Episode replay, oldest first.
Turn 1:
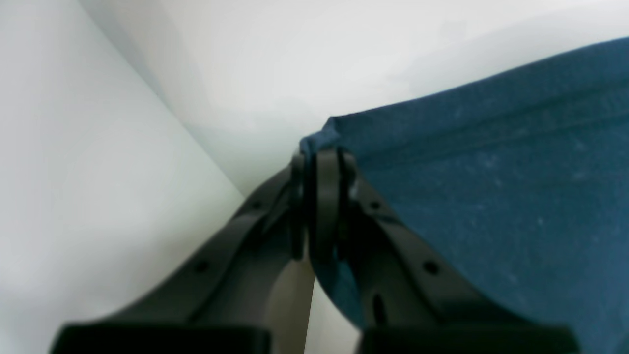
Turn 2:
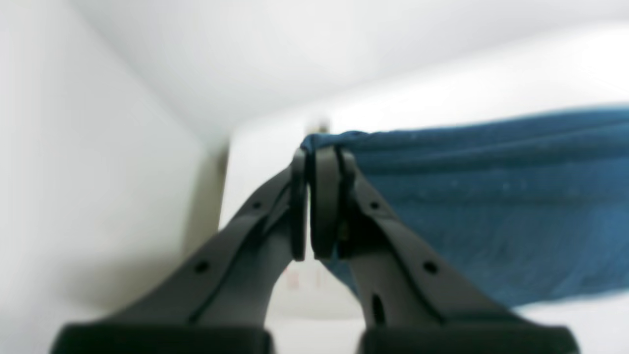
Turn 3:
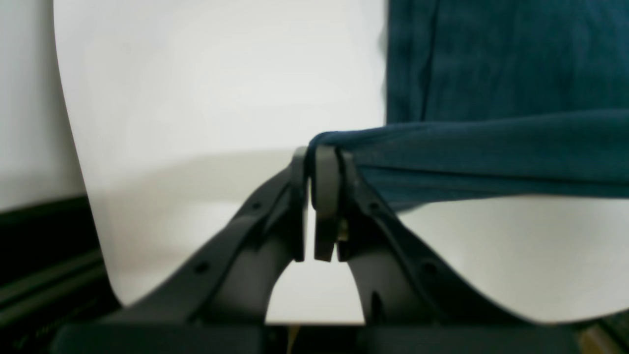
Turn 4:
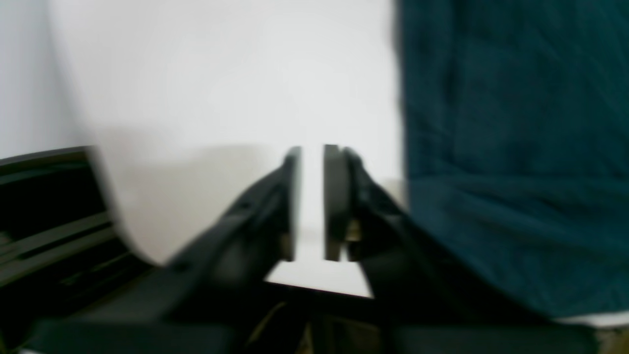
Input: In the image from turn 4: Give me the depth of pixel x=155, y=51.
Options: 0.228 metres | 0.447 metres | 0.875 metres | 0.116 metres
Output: 0.228 metres
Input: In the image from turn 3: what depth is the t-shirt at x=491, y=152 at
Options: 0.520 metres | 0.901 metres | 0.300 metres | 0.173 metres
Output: 0.173 metres
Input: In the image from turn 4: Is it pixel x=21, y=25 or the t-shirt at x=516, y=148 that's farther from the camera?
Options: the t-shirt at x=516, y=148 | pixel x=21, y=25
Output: pixel x=21, y=25
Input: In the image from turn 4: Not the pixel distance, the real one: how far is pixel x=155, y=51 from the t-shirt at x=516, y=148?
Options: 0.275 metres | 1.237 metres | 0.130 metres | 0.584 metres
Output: 0.275 metres
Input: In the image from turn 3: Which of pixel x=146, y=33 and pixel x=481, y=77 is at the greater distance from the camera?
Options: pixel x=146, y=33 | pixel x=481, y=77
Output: pixel x=146, y=33
